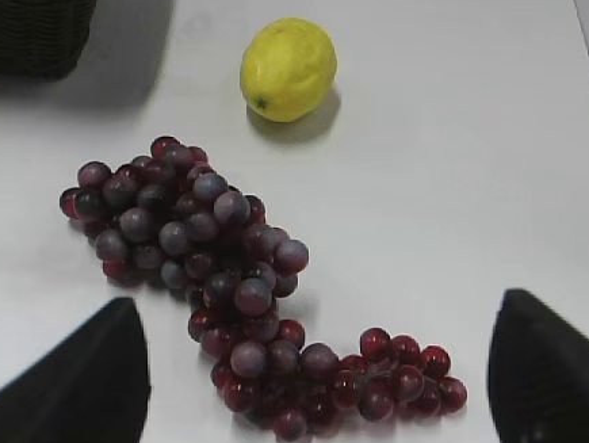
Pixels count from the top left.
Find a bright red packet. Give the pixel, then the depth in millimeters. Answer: not in frame
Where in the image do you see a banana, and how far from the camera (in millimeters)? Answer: not visible
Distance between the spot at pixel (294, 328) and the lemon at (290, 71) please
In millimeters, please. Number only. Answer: 165
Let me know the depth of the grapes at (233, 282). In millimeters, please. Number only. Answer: 313
